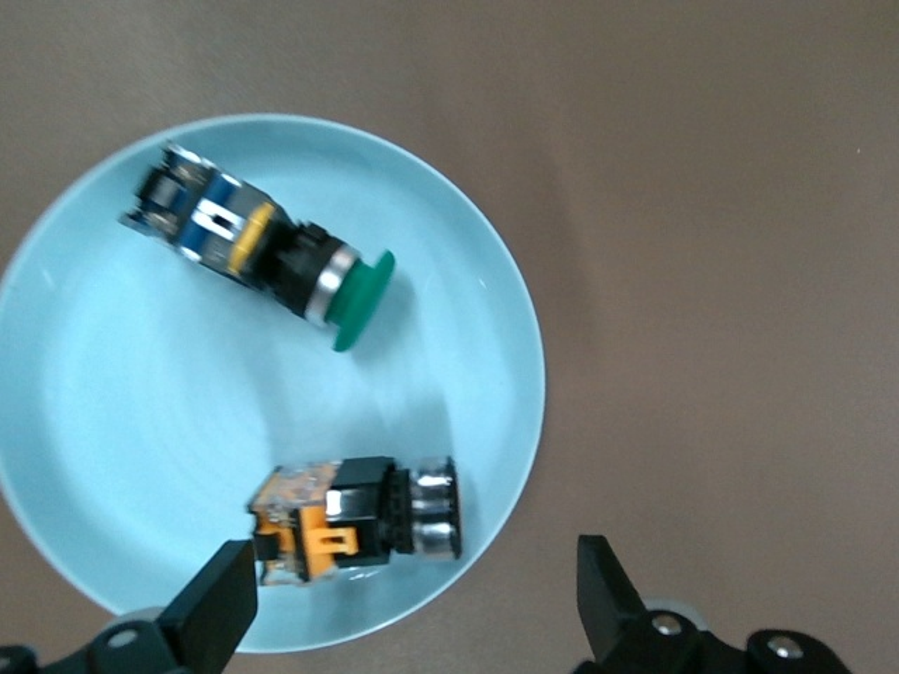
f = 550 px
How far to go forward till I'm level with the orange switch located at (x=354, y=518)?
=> 5 mm
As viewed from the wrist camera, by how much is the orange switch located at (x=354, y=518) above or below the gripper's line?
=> 7 mm up
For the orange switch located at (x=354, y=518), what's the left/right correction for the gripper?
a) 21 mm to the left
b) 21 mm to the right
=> a
